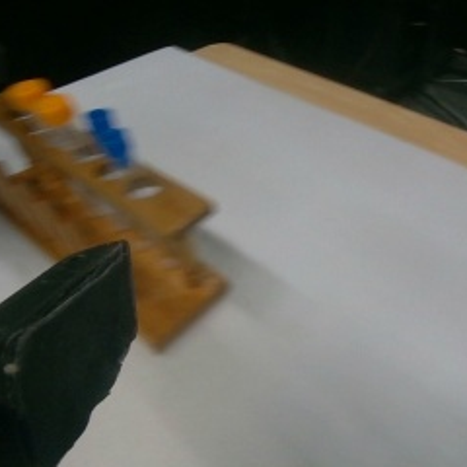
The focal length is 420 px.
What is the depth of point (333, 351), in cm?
27.6
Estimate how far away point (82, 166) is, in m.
0.276
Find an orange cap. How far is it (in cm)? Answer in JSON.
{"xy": [53, 111], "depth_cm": 25.1}
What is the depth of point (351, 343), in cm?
28.0
